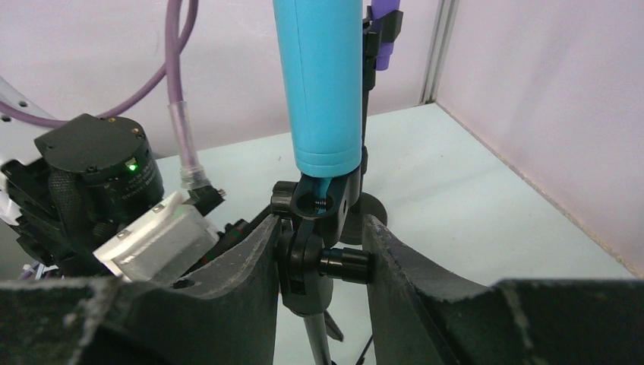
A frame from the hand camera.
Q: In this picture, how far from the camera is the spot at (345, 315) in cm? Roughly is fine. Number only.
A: 44
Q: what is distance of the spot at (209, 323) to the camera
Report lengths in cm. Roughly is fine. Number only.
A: 5
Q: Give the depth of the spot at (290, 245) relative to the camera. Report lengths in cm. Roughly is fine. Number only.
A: 12
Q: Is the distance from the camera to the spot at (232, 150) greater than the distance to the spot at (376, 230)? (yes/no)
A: Yes
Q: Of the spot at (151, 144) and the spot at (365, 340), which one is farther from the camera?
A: spot at (151, 144)
